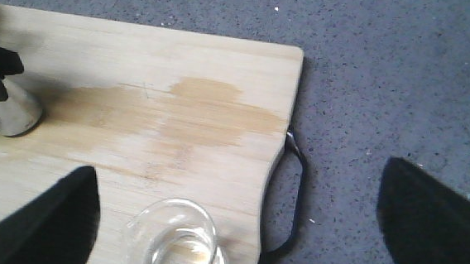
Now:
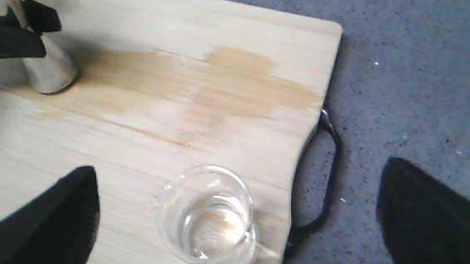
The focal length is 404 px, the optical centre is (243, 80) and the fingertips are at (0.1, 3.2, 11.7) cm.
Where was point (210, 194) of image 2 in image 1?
[176, 227]
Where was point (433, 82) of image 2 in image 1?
[392, 98]
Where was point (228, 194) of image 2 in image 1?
[195, 225]
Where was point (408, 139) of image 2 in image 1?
[371, 155]
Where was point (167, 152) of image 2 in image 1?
[135, 187]
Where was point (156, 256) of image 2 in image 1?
out of view
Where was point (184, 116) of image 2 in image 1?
[152, 149]
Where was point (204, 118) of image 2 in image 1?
[172, 150]
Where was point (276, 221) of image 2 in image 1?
[246, 248]
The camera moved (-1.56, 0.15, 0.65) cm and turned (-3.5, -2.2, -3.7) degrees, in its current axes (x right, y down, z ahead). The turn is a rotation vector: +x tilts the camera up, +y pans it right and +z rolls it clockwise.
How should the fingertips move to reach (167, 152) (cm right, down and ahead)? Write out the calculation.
Same point in image 1: (135, 187)
Lens distortion: small
With the camera's turn undone = (135, 187) rotated by (3.5, 2.2, 3.7) degrees = (147, 154)
Disparity in x = 147 - 167 = -20 px
Pixels from centre = 147 - 243 = -96 px
Depth = (focal length * move right - pixels from centre * move ahead) / disparity = (404 * (-1.56) - (-96) * 0.65) / (-20) = (-630.24 - (-62.4)) / (-20) = -567.84 / (-20) = 28.4 cm
Right of the camera = (x - centre x) * depth / focal length = (167 - 243) * 28.4 / 404 = -5.3 cm
Down from the camera = (y - centre y) * depth / focal length = (152 - 80) * 28.4 / 404 = 5.1 cm
Offset = (right, down, depth) - fingertips = (-5.3, 5.1, 28.4) - (0.1, 3.2, 11.7) = (-5.4, 1.9, 16.7) cm
Is that point where the fingertips would close? no
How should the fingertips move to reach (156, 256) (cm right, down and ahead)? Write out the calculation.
Same point in image 1: out of view, so can't triangulate
Estimated depth: about 25.1 cm
Right of the camera: about -5.3 cm
Down from the camera: about 10.8 cm
Offset = (right, down, depth) - fingertips = (-5.3, 10.8, 25.1) - (0.1, 3.2, 11.7) = (-5.4, 7.6, 13.4) cm
Is that point where the fingertips would close? no
